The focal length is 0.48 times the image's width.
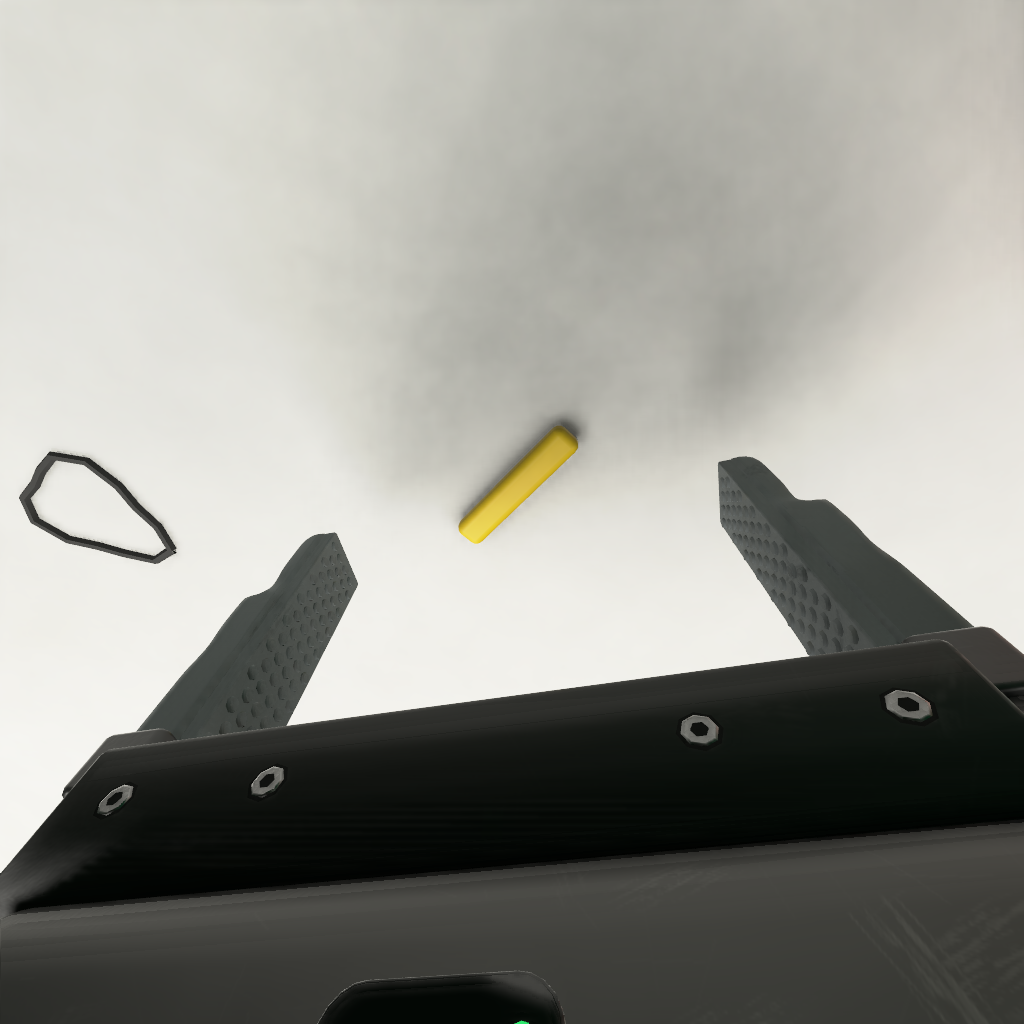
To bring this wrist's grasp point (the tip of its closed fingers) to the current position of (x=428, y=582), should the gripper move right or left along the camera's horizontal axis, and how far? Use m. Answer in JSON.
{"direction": "left", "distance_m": 0.038}

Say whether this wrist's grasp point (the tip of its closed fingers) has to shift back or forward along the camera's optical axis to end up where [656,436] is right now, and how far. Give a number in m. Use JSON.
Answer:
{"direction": "forward", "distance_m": 0.026}

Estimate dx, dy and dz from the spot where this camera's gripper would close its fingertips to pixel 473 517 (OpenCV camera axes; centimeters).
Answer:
(-1.8, -0.2, 3.5)

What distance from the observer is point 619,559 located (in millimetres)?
202

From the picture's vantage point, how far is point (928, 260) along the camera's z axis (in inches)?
5.95

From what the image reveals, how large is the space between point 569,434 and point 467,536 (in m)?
0.05

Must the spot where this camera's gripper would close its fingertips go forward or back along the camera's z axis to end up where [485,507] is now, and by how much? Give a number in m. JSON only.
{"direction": "forward", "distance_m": 0.033}

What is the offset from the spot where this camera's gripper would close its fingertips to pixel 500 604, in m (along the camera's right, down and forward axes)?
(-0.008, 0.034, 0.062)

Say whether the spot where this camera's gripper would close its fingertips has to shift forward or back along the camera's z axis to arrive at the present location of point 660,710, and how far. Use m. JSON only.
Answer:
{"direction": "back", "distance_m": 0.094}

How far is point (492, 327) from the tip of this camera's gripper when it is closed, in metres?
0.07

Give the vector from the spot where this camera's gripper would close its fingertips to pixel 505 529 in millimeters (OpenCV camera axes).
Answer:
(-6, 2, 45)

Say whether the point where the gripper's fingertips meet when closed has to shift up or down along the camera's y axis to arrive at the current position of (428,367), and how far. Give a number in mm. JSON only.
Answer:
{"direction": "up", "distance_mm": 52}

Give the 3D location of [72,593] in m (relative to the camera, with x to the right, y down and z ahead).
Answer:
(-0.187, 0.035, 0.220)

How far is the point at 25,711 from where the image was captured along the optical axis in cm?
25.6

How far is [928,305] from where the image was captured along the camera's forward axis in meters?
0.16

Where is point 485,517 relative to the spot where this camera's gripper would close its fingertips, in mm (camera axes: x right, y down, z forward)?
(-13, -2, 34)

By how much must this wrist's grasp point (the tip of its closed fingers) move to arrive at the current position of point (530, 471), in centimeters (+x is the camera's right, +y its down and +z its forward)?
(0.3, -1.8, 2.5)

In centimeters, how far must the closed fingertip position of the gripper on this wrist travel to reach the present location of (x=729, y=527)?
5.6
